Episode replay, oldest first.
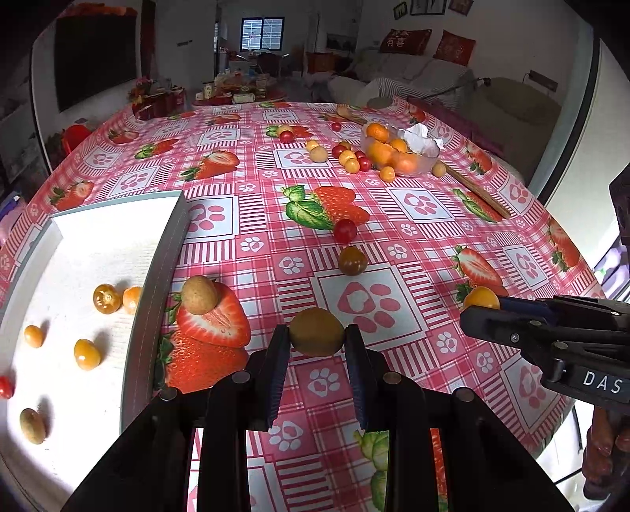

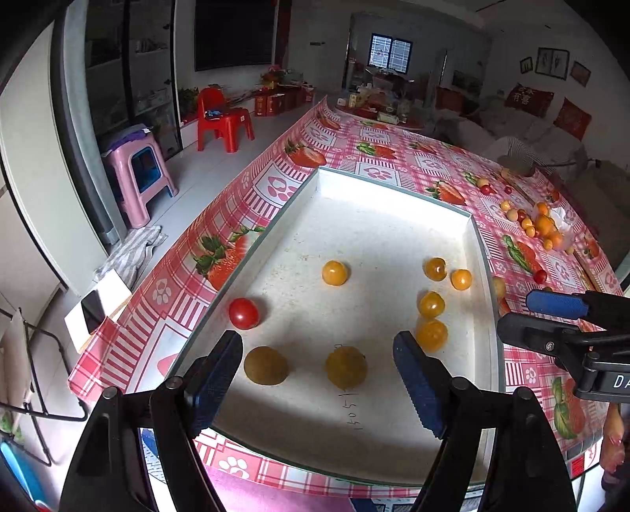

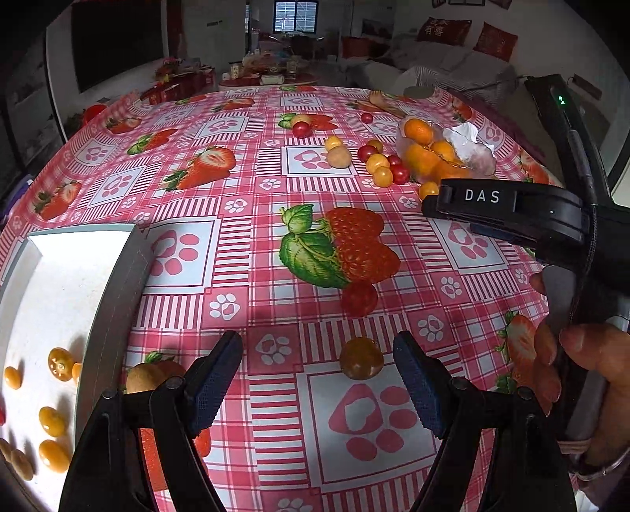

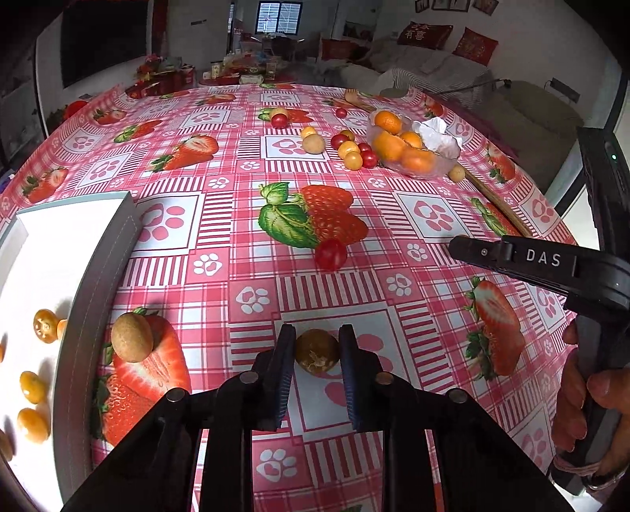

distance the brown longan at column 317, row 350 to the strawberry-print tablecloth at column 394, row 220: 142 mm.
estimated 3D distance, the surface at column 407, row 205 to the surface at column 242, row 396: 220 mm.
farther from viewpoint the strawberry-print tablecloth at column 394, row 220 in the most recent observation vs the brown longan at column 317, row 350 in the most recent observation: The strawberry-print tablecloth.
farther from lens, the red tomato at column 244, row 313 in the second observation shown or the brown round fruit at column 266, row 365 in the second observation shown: The red tomato.
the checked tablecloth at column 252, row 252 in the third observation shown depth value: 167 mm.
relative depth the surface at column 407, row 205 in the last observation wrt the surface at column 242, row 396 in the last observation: 155 mm.
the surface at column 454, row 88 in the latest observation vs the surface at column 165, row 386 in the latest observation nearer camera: The surface at column 165, row 386 in the latest observation.
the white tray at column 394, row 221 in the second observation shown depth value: 282 mm.
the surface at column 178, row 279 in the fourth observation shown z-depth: 139 mm.
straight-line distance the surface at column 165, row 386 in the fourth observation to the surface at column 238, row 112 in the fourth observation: 394 mm.
